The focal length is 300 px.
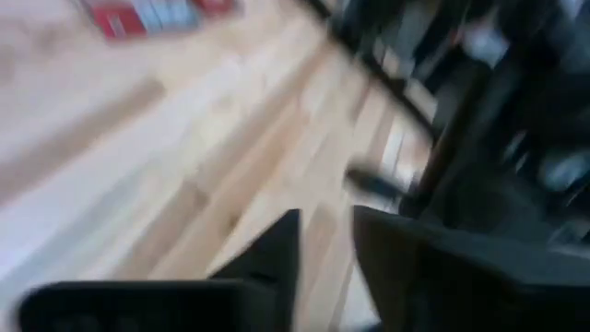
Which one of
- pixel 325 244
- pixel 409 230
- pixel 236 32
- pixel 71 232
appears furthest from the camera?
pixel 236 32

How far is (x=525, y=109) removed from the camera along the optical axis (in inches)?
8.07

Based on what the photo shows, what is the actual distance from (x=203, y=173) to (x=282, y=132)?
16.5 cm

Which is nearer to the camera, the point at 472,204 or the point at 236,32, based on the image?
the point at 472,204

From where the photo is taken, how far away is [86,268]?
25.9 cm

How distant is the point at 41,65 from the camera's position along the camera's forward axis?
30.2cm

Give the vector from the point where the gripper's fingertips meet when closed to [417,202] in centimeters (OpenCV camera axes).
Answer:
(8.5, 0.8, 12.9)

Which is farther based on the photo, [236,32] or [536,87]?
[236,32]

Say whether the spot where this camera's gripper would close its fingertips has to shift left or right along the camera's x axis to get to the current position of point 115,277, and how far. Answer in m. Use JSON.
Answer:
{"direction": "left", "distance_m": 0.177}

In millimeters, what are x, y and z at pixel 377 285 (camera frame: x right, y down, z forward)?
(21, 31, 80)

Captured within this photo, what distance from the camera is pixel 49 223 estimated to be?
0.839 feet

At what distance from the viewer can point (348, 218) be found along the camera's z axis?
20.07 inches

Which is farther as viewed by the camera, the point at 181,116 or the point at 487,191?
the point at 181,116

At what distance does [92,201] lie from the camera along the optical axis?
11.13 inches

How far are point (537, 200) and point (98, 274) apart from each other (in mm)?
350

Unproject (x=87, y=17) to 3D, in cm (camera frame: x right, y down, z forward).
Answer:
(-25.2, -18.0, 35.3)

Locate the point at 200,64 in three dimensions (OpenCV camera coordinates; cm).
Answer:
(-14.3, -15.3, 43.6)

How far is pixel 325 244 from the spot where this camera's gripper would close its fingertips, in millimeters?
358

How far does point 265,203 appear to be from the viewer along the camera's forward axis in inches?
16.16

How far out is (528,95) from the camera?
0.669 feet

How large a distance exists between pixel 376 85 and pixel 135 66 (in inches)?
23.29

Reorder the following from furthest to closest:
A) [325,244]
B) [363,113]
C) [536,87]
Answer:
[363,113] → [325,244] → [536,87]

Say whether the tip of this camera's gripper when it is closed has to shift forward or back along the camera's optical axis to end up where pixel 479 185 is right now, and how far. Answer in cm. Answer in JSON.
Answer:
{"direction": "forward", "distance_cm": 10.5}

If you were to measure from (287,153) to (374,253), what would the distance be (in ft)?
1.320

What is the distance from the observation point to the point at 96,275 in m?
0.262

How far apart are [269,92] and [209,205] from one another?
0.236 m

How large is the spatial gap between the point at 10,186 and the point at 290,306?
0.296 metres
